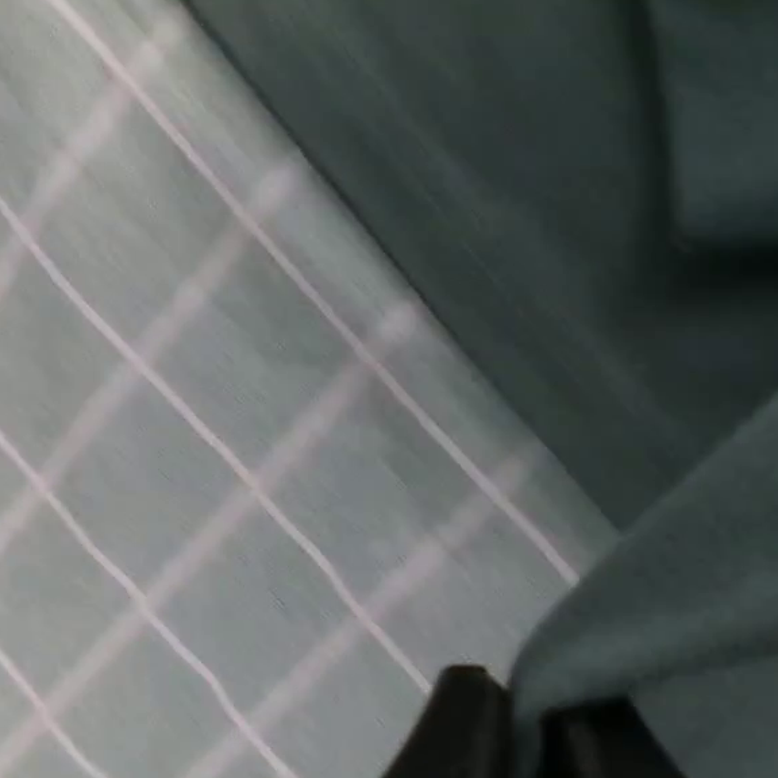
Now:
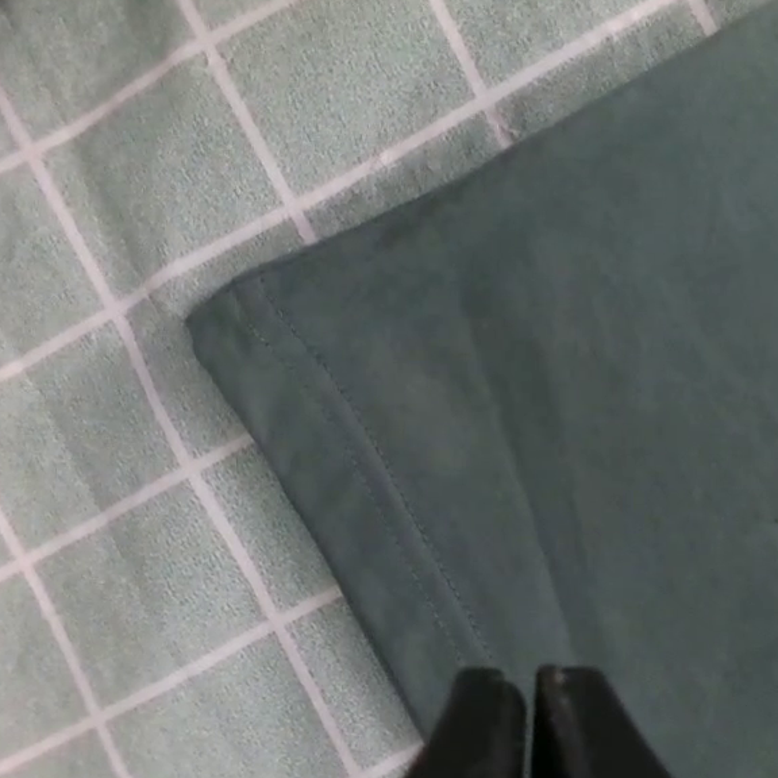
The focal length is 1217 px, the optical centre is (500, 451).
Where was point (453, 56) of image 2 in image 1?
out of view
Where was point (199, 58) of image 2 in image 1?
out of view
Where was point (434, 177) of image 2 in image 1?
out of view
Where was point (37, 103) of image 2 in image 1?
out of view
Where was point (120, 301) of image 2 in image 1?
out of view
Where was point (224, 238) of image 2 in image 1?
out of view
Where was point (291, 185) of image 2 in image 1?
out of view
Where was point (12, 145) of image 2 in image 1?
out of view
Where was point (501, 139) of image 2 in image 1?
out of view
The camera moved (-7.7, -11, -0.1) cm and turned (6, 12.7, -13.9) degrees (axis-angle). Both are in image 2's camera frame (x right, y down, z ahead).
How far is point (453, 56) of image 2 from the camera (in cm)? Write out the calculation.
Same point in image 1: out of view, so can't triangulate
Estimated depth: about 26.4 cm
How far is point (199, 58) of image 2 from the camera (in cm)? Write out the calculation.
Same point in image 1: out of view, so can't triangulate
Estimated depth: about 26.9 cm
